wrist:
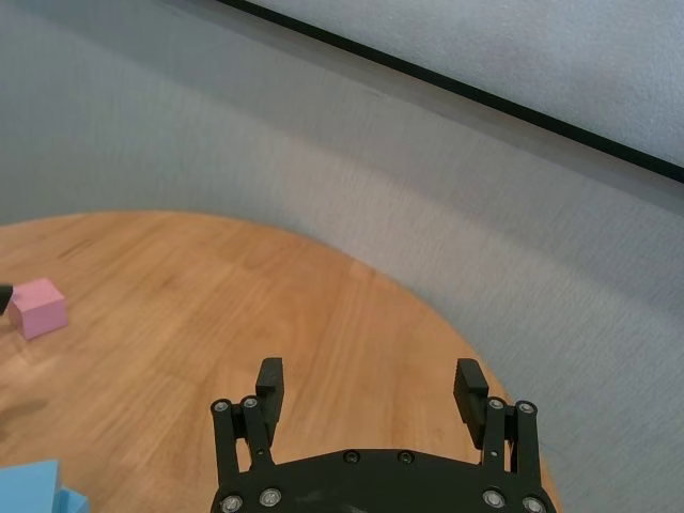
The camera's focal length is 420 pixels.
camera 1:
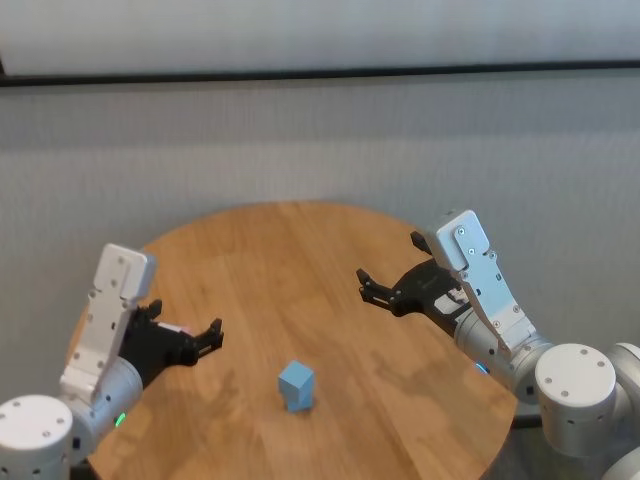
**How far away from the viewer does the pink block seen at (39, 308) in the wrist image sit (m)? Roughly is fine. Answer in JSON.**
{"result_m": 0.32}

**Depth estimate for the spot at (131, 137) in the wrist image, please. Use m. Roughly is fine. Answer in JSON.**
{"result_m": 0.68}

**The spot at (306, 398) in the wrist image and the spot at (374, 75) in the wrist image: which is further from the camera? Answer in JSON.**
{"result": "spot at (374, 75) in the wrist image"}

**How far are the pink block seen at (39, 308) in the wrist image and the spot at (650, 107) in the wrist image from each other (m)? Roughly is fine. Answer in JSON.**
{"result_m": 0.52}

